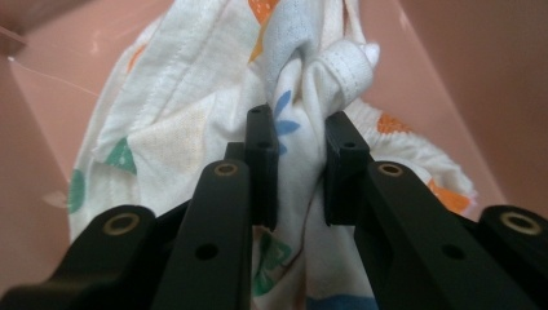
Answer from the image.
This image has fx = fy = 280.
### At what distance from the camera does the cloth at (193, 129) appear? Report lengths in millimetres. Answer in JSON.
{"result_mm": 109}

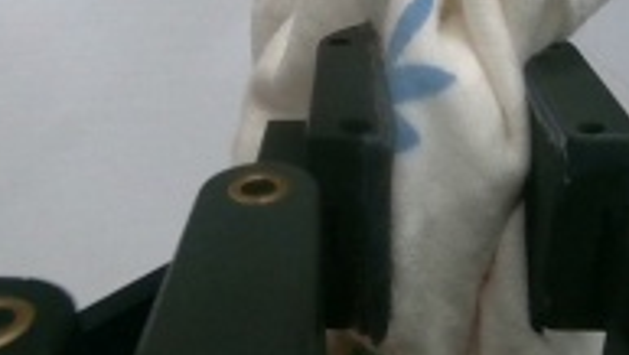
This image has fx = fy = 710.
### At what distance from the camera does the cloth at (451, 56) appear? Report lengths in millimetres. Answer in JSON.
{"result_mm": 90}

